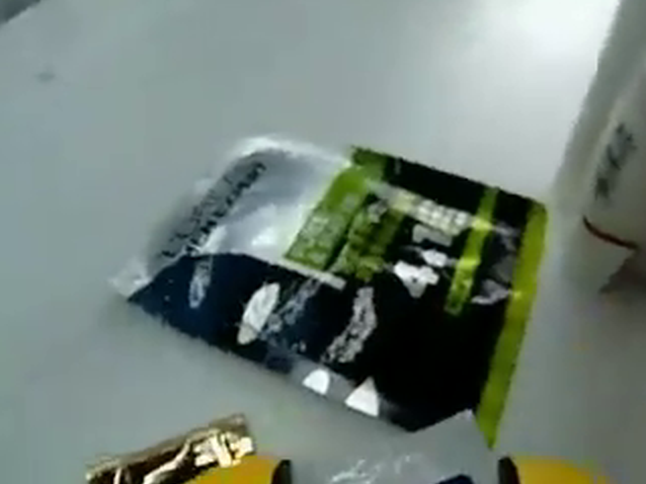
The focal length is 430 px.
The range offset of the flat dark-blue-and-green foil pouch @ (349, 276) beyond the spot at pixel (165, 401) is 24 mm.
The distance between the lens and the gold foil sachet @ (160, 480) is 118 mm.
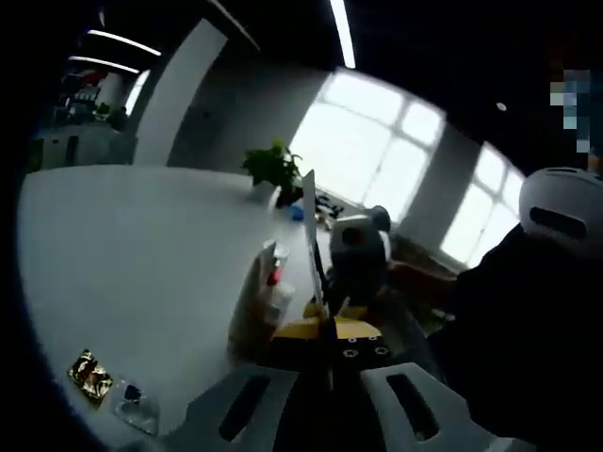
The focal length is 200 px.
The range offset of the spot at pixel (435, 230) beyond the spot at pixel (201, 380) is 2095 mm.
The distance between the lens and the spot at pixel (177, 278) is 307 mm.
